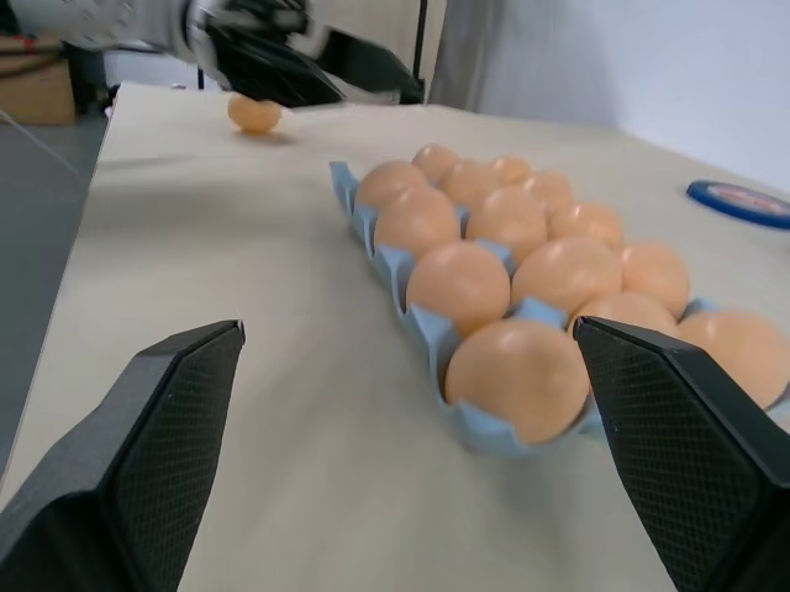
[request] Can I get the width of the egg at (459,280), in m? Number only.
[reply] 0.038
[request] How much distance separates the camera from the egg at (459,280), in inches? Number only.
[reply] 7.0
